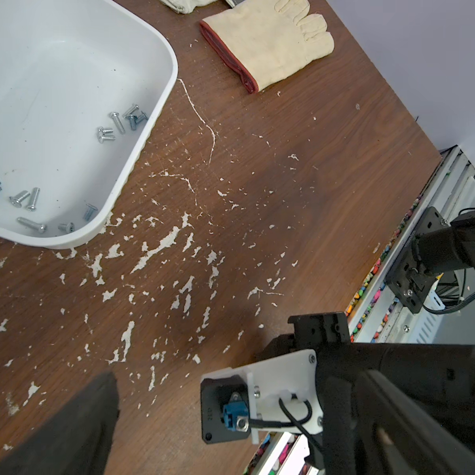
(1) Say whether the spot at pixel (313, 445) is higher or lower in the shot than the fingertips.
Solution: Lower
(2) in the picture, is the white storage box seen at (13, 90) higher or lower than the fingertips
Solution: Higher
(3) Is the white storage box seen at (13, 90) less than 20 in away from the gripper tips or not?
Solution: Yes
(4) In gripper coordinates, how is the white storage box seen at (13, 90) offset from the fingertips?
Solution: 9.0 in left; 3.5 in up; 9.7 in forward
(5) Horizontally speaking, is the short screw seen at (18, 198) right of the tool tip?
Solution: No
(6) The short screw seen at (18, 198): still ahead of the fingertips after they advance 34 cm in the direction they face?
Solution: No
